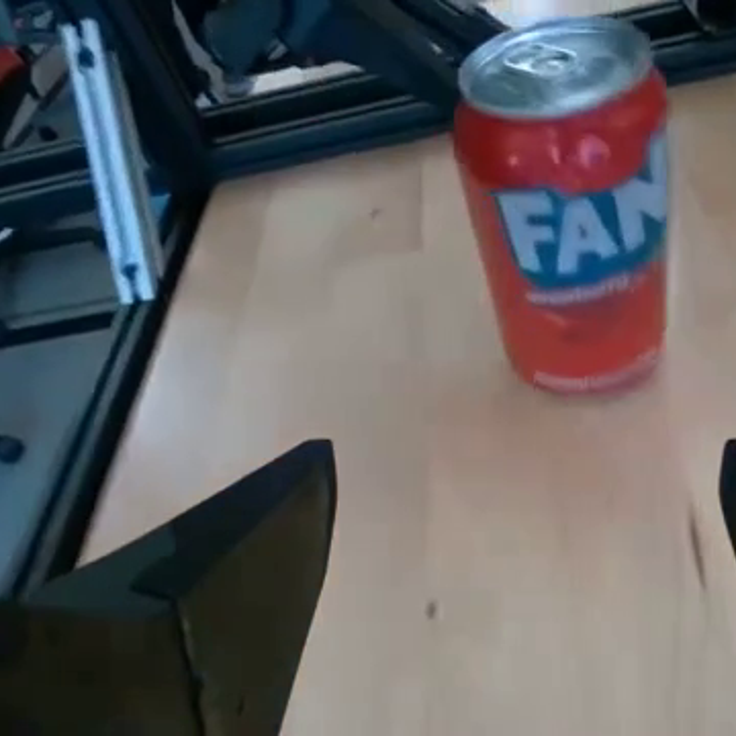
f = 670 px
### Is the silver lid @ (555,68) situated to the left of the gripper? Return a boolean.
False

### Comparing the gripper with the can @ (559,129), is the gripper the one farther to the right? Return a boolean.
False

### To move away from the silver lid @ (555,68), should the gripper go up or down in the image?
Down.

